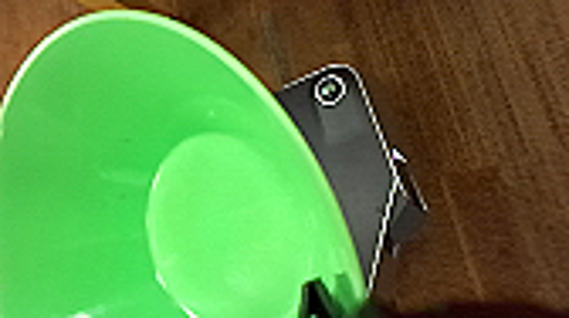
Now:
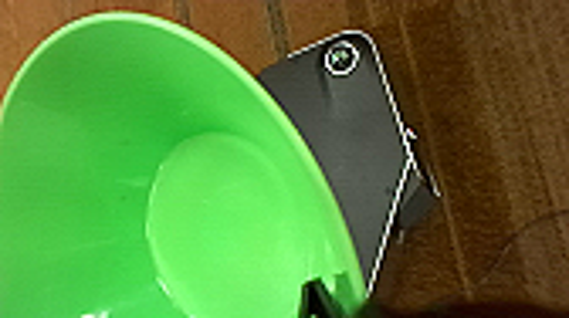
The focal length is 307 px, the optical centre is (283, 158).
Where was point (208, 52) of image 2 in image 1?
moved
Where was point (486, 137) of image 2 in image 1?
[510, 229]
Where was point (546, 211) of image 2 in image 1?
out of view
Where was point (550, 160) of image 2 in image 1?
out of view
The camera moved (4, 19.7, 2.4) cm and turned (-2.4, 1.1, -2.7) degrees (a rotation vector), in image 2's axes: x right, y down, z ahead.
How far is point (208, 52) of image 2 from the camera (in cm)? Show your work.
Same point in image 1: it moved, so can't triangulate
Estimated depth ≈ 12.6 cm
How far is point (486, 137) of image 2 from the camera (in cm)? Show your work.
Same point in image 1: (510, 229)
Lens distortion: small
With the camera's turn undone = (510, 229) rotated by (2.4, -1.1, 2.7) degrees = (496, 225)
Shift in y = 225 − 137 = 88 px
Pixels from centre = 225 − 158 = 67 px
Depth = (focal length × move down − pixels from centre × move ahead) / shift = (307 × 19.7 − 67 × 2.4) / 88 = (6047.9 − 160.8) / 88 = 5887.1 / 88 = 66.9 cm
